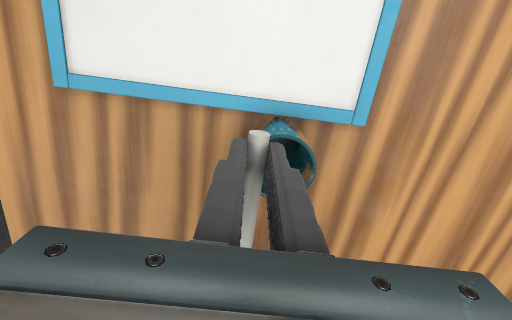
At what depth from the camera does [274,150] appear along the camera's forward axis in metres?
0.19

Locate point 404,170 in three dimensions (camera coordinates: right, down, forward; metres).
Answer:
(0.206, 0.015, 0.384)

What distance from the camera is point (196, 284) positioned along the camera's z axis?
6.4cm

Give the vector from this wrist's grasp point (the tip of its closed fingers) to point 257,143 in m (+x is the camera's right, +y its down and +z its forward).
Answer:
(0.001, -0.008, -0.013)

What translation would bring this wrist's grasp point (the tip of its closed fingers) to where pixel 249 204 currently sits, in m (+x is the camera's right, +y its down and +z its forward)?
(-0.005, 0.038, 0.005)

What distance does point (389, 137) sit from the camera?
36.5 cm

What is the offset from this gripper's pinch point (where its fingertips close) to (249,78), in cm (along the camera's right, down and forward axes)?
(-0.8, -9.3, 12.0)

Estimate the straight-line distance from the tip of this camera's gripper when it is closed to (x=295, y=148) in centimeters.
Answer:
16.5

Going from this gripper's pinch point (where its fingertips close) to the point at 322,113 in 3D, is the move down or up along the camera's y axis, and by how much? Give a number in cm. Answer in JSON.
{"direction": "up", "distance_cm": 5.3}

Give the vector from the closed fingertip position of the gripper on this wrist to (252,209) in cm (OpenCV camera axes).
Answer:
(-0.3, 4.2, 0.8)

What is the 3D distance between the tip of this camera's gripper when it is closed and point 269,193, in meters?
0.05

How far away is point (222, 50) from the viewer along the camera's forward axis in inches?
12.43

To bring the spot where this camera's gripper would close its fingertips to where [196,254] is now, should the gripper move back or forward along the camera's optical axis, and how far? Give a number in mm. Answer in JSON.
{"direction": "back", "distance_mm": 135}

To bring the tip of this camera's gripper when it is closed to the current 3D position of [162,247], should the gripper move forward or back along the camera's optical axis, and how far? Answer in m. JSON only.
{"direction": "back", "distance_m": 0.135}

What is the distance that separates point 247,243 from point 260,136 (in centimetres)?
9.3

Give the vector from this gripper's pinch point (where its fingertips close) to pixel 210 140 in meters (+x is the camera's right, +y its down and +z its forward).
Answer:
(-0.060, -0.022, 0.158)

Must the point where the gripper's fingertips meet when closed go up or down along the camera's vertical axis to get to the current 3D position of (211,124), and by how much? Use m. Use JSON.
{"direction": "up", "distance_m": 0.042}

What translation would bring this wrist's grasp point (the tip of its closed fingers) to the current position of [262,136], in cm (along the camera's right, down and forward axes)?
(0.4, -1.3, -1.4)
